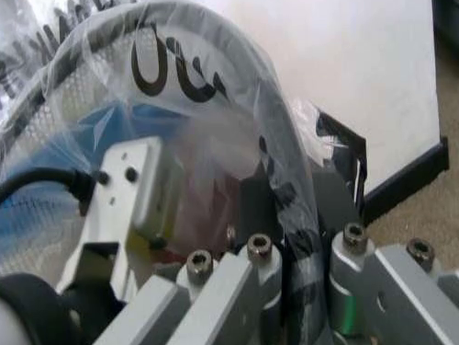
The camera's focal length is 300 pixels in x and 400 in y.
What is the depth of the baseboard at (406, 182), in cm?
58.8
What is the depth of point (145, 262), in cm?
15.2
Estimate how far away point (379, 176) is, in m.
0.547
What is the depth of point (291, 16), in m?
0.409
